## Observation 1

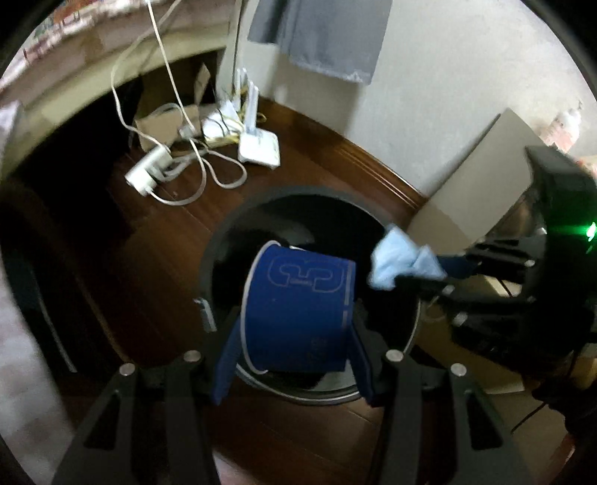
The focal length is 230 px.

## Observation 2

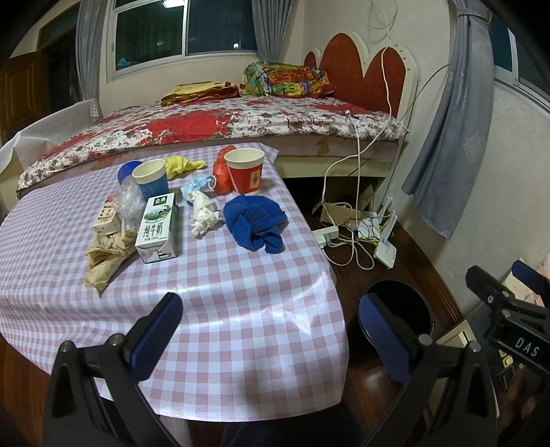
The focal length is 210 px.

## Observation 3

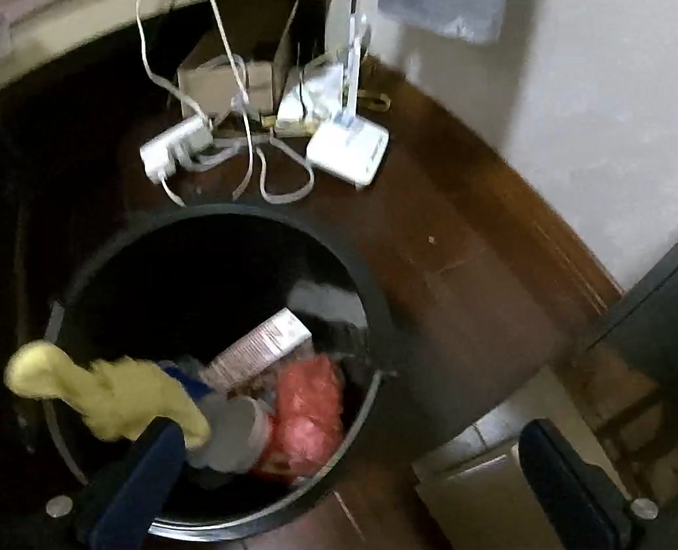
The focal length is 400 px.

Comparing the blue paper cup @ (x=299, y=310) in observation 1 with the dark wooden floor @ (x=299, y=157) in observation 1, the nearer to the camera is the blue paper cup.
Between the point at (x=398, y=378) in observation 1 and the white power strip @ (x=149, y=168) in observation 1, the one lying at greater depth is the white power strip @ (x=149, y=168) in observation 1.
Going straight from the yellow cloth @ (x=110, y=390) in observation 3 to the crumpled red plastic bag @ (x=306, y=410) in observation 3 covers 14.9 centimetres.
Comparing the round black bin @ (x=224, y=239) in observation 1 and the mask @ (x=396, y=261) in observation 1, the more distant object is the round black bin.
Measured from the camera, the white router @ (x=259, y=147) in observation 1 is 57.2 centimetres away.
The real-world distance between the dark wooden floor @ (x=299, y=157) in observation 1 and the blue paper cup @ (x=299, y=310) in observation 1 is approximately 62.3 centimetres.
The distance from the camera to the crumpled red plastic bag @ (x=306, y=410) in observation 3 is 29.9 centimetres.
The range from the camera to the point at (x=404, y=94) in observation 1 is 40.0 centimetres.
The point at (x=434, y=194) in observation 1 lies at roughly 53.8 centimetres from the camera.
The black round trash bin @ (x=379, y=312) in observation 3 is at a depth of 24.8 centimetres.
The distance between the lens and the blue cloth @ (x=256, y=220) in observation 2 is 30.1 centimetres.
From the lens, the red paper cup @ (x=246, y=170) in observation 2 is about 35.7 centimetres away.
